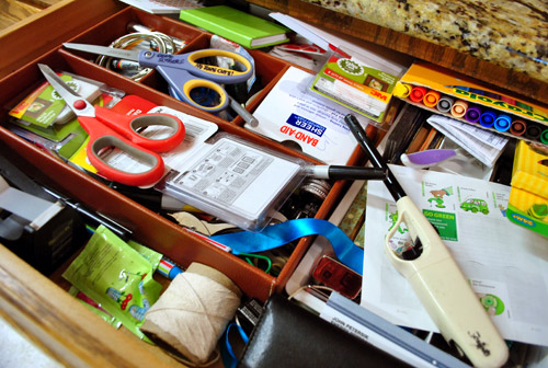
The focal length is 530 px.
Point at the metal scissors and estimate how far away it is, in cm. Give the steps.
Position in the image: (183, 69)
Endpoints: (65, 43), (244, 80)
Span in the image = √((244 − 65)² + (80 − 43)²) = 183 px
True span ≈ 18.2 cm
Depth = focal length × true span ÷ span in the image = 530 × 18.2 ÷ 183 = 52.7 cm
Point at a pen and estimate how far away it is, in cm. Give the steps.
Position in the image: (93, 216)
Endpoints: (44, 188), (130, 236)
Span in the image = √((130 − 44)² + (236 − 188)²) = 98 px
True span ≈ 8.6 cm
Depth = focal length × true span ÷ span in the image = 530 × 8.6 ÷ 98 = 46.5 cm
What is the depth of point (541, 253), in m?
0.431
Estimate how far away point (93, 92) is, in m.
0.522
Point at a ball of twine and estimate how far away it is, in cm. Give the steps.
Position in the image: (193, 312)
Endpoints: (163, 347), (224, 275)
Span in the image = √((224 − 163)² + (347 − 275)²) = 94 px
True span ≈ 7.2 cm
Depth = focal length × true span ÷ span in the image = 530 × 7.2 ÷ 94 = 40.6 cm
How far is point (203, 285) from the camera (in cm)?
41.3
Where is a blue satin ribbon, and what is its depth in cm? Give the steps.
Position in the image: (295, 233)
Endpoints: (210, 237), (363, 250)
Span in the image = √((363 − 210)² + (250 − 237)²) = 154 px
True span ≈ 12.7 cm
Depth = focal length × true span ÷ span in the image = 530 × 12.7 ÷ 154 = 43.7 cm
